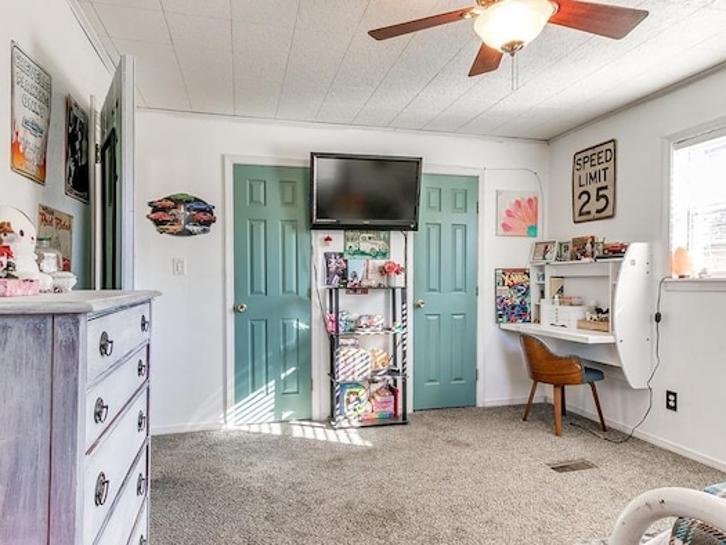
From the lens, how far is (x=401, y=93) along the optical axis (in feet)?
9.81

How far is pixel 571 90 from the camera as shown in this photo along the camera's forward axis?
2.97 m

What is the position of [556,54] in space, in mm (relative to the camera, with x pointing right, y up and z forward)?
(1066, 1199, 2467)

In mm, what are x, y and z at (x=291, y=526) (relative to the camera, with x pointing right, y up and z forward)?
(-329, -1162, 2032)

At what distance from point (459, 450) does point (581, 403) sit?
143cm

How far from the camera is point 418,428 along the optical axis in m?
3.37

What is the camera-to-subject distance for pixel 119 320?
1.04 m

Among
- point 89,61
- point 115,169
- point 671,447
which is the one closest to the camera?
point 115,169

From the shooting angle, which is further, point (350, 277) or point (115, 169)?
point (350, 277)

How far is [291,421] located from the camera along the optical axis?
138 inches

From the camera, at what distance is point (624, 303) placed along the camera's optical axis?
3.01 meters

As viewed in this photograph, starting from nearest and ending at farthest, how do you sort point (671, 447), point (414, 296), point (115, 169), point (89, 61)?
point (115, 169)
point (89, 61)
point (671, 447)
point (414, 296)

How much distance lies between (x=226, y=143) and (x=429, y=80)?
62.8 inches

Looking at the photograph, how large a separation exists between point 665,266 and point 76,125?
3.51 metres

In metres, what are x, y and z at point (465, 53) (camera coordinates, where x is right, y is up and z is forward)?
(0.56, 1.20, 2.45)

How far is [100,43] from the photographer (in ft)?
7.65

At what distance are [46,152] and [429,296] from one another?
2.84 m

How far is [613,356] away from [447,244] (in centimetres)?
150

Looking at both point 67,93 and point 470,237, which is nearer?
point 67,93

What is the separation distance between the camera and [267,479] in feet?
8.24

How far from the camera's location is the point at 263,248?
3453 mm

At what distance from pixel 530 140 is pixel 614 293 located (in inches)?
66.7

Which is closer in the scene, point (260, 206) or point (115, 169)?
point (115, 169)
